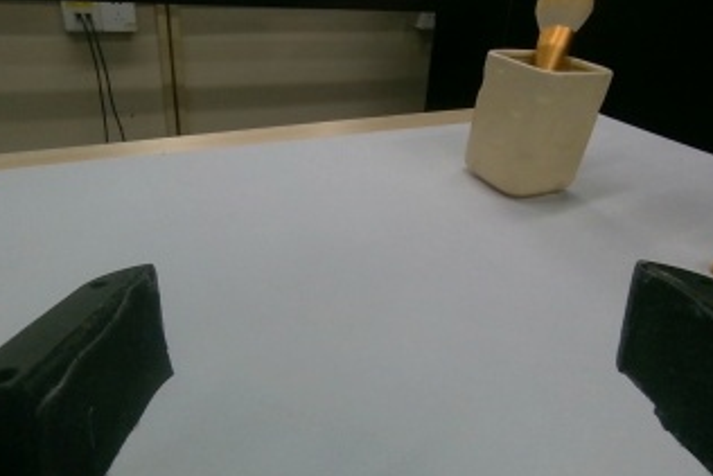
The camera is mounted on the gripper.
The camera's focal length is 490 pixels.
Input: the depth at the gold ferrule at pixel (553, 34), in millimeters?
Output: 406 millimeters, roughly.
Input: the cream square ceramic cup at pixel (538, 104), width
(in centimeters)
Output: I'd put it at 9.7 centimeters.
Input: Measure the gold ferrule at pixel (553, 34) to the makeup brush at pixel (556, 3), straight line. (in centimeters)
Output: Approximately 2.6 centimeters.
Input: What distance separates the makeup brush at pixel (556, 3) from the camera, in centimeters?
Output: It's roughly 40.6 centimeters from the lens.
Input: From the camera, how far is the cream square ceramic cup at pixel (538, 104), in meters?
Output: I'd estimate 0.380 meters.
